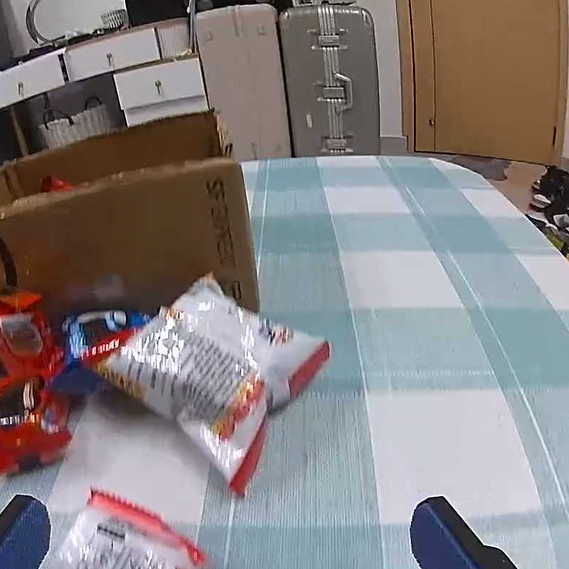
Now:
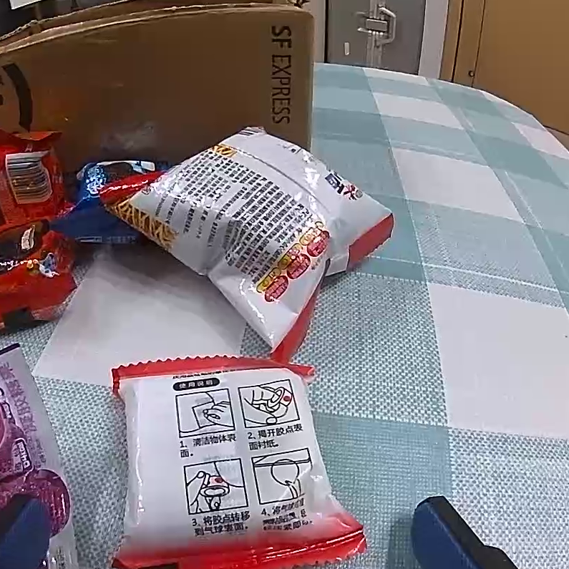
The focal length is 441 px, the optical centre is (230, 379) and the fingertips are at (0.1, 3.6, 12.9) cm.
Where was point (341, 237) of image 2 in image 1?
[277, 378]
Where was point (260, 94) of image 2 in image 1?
[206, 241]
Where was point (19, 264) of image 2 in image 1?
[24, 419]
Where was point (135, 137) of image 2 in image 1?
[106, 291]
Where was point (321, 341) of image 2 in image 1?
[272, 464]
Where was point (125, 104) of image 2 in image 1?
[94, 261]
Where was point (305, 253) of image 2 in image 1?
[245, 402]
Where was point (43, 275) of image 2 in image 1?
[44, 431]
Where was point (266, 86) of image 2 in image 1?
[210, 234]
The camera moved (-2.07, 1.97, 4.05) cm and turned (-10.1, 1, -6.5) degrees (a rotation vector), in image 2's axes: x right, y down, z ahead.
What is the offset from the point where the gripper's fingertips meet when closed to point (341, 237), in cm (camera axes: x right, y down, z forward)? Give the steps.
In image 1: (277, 378)
Lens distortion: too large to triangulate
Depth by eye ~ 15.1 cm
Right of the camera ~ 4.0 cm
Down from the camera ~ -5.2 cm
Offset = (right, down, depth) - fingertips = (4.0, -5.2, 15.1) - (0.1, 3.6, 12.9) = (3.9, -8.8, 2.2) cm
If I closed now, would that point be between the fingertips? no
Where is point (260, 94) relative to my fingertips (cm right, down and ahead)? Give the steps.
In image 1: (206, 241)
Lens distortion: too large to triangulate
Depth by eye ~ 18.1 cm
Right of the camera ~ 1.4 cm
Down from the camera ~ -13.8 cm
Offset = (right, down, depth) - fingertips = (1.4, -13.8, 18.1) - (0.1, 3.6, 12.9) = (1.3, -17.4, 5.2) cm
If I closed now, would that point be between the fingertips? no
